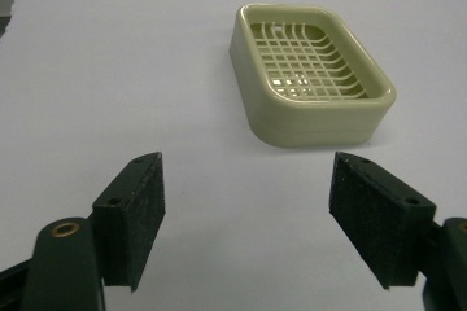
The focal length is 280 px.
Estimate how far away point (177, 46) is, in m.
0.235
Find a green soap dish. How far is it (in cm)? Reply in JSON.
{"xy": [318, 91], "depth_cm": 19.0}
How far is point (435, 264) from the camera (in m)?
0.064
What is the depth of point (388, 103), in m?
0.163
